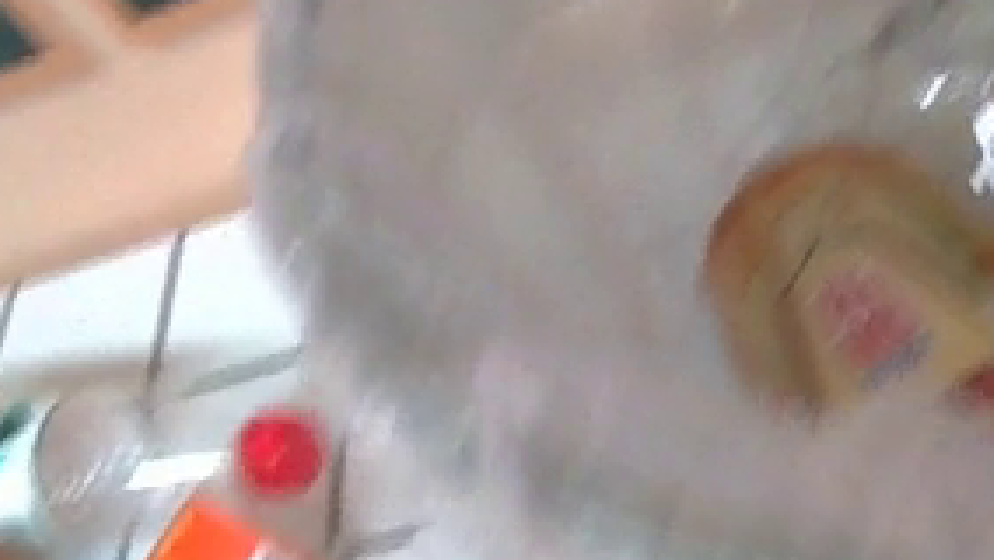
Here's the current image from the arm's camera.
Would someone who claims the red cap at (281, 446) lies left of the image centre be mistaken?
No
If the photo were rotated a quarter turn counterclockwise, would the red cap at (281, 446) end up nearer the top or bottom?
Bottom
